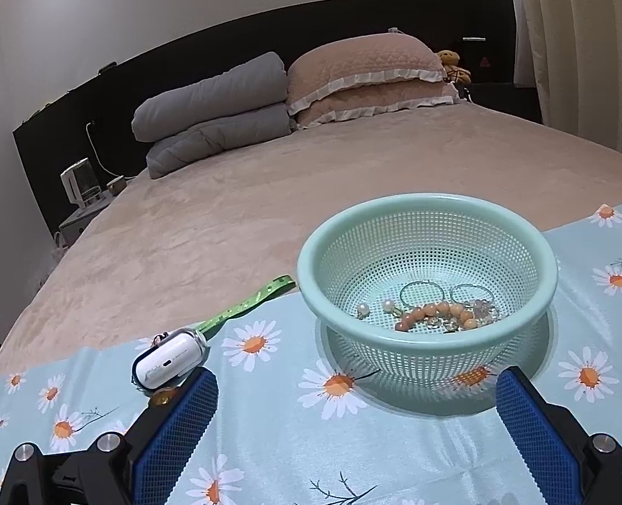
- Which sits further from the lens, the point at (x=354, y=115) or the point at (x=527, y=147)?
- the point at (x=354, y=115)
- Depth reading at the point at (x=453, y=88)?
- about 123.6 cm
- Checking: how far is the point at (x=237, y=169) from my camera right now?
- about 95.0 cm
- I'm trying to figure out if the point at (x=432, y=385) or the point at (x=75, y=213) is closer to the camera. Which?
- the point at (x=432, y=385)
